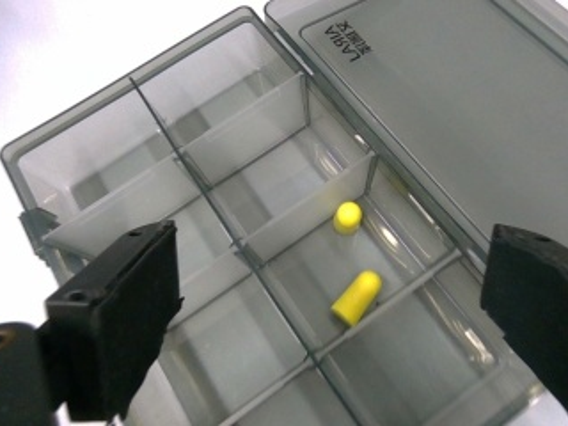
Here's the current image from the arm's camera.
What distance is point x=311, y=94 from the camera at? 17.7 cm.
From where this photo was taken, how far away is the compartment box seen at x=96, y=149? 19.5 cm.
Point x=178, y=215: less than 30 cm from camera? Yes.
